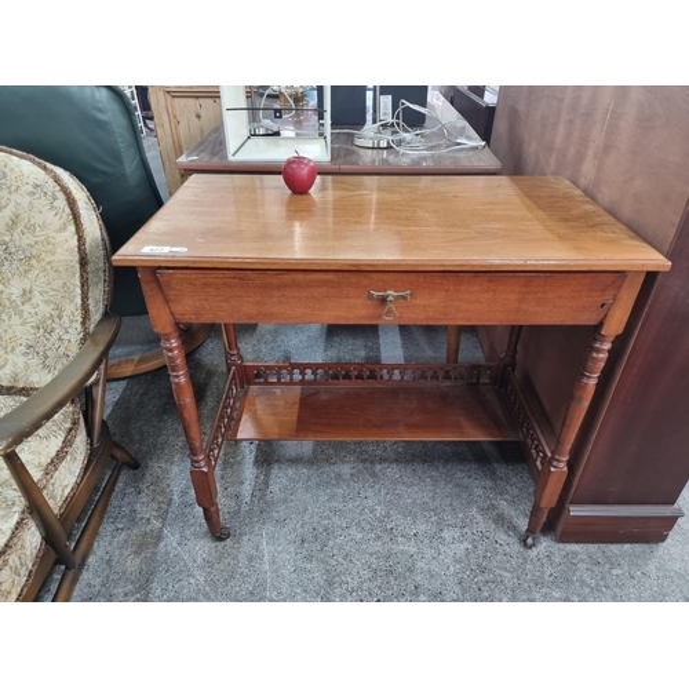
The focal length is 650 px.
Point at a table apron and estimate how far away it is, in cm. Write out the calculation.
Pixel: (414, 310)
Endpoints: (166, 294), (612, 298)
Span in the image = √((612 - 166)² + (298 - 294)²) = 446 px
True span ≈ 69.1 cm
Depth = focal length · true span / span in the image = 650 · 69.1 / 446 = 100.7 cm
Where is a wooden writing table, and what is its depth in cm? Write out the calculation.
Pixel: (386, 283)
Endpoints: (146, 303), (667, 266)
Span in the image = √((667 - 146)² + (303 - 266)²) = 522 px
True span ≈ 83.8 cm
Depth = focal length · true span / span in the image = 650 · 83.8 / 522 = 104.3 cm
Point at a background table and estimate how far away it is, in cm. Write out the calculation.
Pixel: (353, 155)
Endpoints: (177, 160), (494, 155)
Span in the image = √((494 - 177)² + (160 - 155)²) = 317 px
True span ≈ 73.7 cm
Depth = focal length · true span / span in the image = 650 · 73.7 / 317 = 151.1 cm
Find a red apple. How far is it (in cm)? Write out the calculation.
Pixel: (299, 174)
Endpoints: (298, 152), (301, 193)
Span in the image = √((301 - 298)² + (193 - 152)²) = 41 px
True span ≈ 7.4 cm
Depth = focal length · true span / span in the image = 650 · 7.4 / 41 = 117.3 cm
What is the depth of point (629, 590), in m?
1.216
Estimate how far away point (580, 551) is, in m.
1.291
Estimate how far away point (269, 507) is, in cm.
138.3
